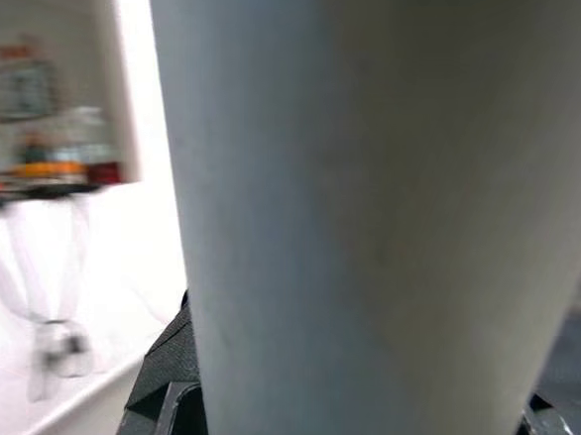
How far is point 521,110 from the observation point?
1.89 inches

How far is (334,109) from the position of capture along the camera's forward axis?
0.153 ft

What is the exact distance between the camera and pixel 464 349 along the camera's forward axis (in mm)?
53

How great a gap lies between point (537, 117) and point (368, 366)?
3.7 cm

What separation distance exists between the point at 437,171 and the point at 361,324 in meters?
0.021

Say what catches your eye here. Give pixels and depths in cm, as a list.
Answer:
- leg [360, 215]: 4.9 cm

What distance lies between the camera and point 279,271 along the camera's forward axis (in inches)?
2.06

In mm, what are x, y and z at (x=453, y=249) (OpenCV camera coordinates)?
(20, 4, 50)

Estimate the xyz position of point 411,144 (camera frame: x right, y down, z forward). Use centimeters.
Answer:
(1.4, -0.9, 4.7)

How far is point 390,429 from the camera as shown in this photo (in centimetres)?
5.6

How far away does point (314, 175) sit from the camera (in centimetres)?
4.9

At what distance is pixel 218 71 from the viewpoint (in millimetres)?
49

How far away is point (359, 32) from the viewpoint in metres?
0.044

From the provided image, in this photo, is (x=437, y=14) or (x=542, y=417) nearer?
(x=437, y=14)

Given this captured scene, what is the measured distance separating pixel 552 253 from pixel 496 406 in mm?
24
